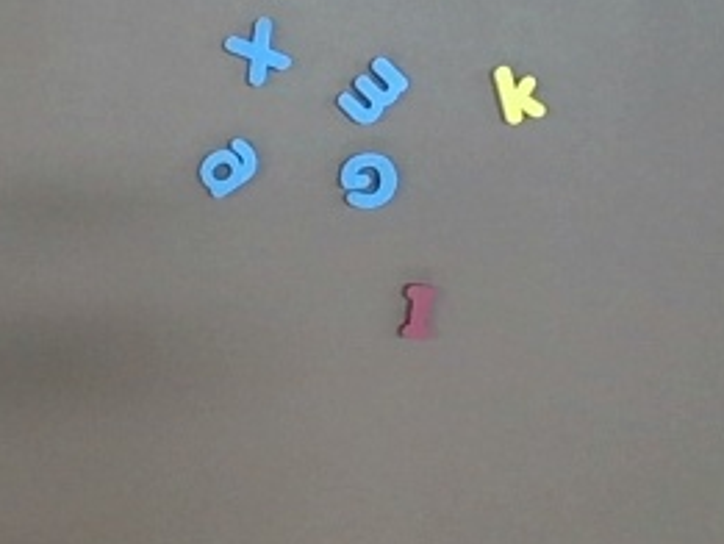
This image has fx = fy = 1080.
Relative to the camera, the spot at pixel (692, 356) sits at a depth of 66.6 cm.
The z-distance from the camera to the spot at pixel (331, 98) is 60.9 cm.
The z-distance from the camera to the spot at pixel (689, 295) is 65.9 cm.
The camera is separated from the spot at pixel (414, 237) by 63.0 cm.
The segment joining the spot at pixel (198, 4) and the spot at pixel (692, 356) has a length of 35.5 cm.
